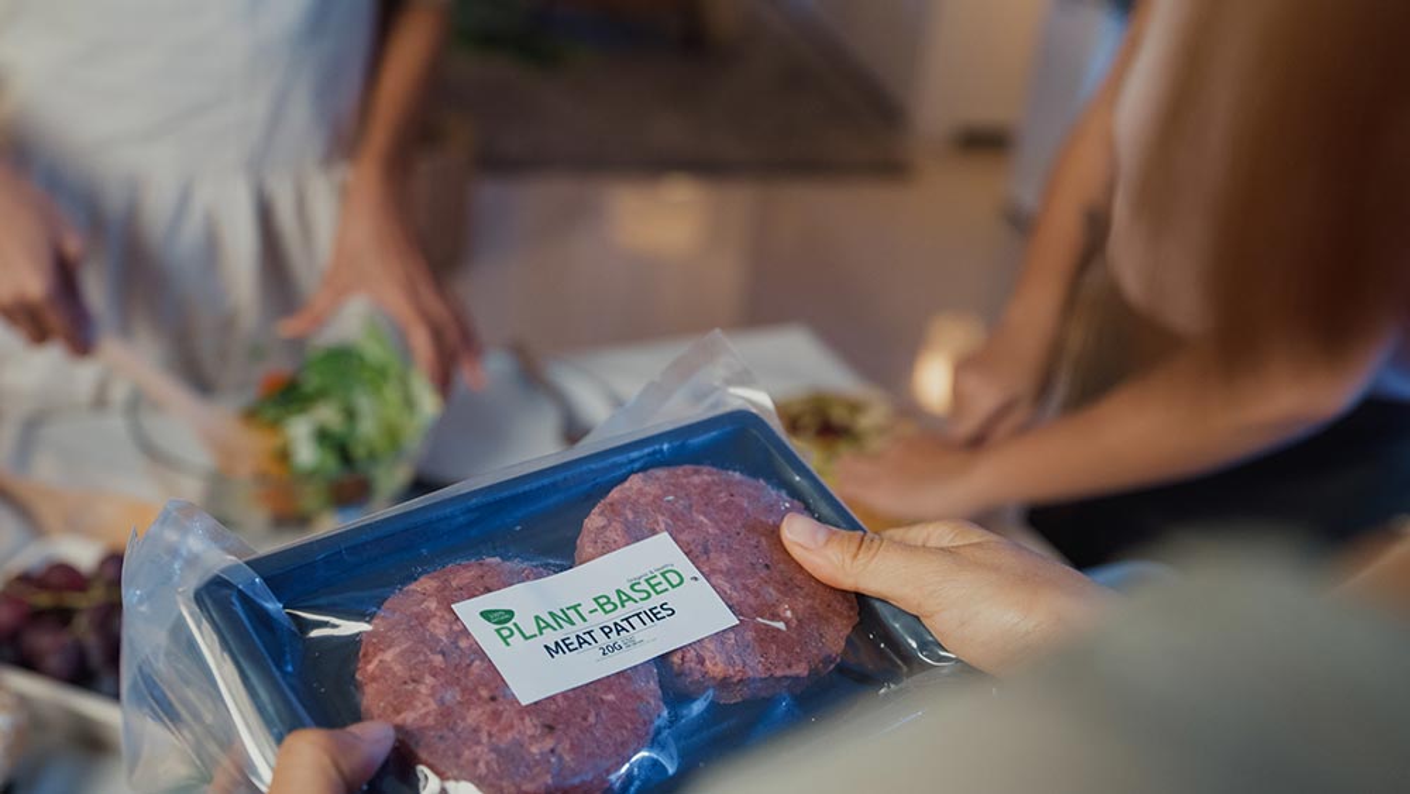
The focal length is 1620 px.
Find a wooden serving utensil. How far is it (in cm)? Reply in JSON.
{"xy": [195, 412], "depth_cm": 115.0}
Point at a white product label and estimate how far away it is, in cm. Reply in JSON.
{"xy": [595, 618], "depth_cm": 66.5}
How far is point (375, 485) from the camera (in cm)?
112.9
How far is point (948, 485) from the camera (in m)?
1.16
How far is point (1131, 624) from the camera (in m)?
0.48
